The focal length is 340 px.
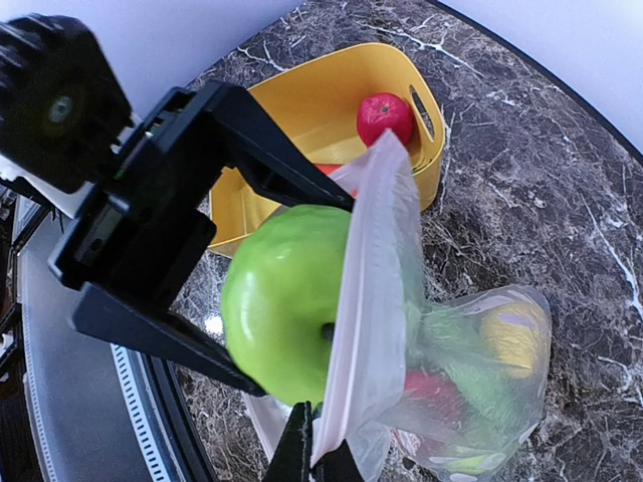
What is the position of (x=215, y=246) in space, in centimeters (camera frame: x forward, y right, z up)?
(35.3, -10.2, -0.5)

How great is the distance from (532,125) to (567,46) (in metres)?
0.14

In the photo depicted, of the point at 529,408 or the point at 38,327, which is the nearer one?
the point at 529,408

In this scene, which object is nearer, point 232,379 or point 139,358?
point 232,379

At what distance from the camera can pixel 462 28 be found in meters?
0.47

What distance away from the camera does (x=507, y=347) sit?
0.911 ft

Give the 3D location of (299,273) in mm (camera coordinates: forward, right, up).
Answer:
(104, -4, -10)

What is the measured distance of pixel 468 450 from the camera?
0.25 m

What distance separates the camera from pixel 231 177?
49.6cm

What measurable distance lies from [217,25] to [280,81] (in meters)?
0.40

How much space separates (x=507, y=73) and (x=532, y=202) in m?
0.22

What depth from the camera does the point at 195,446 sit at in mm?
399

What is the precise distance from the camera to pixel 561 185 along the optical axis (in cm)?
34.3

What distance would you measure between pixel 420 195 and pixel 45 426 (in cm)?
85.6

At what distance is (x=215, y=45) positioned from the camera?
2.232 feet

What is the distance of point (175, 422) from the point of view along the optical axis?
16.64 inches

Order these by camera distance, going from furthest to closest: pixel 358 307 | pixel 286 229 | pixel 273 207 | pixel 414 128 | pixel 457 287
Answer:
pixel 273 207
pixel 414 128
pixel 457 287
pixel 286 229
pixel 358 307

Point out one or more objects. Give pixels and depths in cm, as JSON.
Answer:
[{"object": "red tomato", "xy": [384, 114], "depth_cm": 38.7}]
